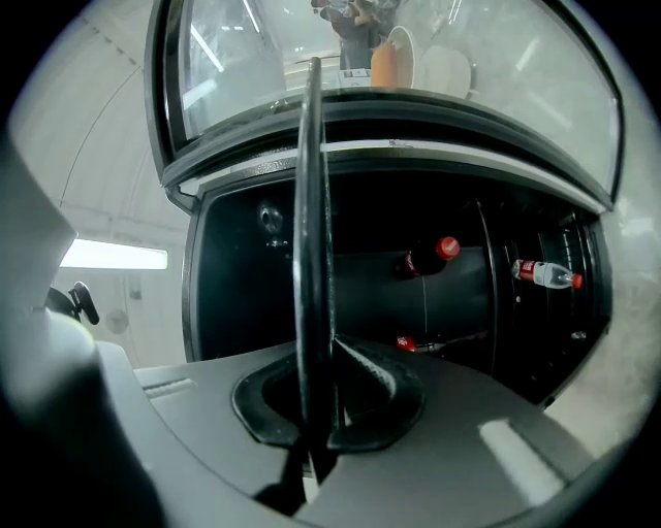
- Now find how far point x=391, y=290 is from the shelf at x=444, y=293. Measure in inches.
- Roughly 5.4 in.
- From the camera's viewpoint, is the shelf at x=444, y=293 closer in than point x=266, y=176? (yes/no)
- No.
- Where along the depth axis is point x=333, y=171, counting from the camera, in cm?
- Roughly 14.2 cm.
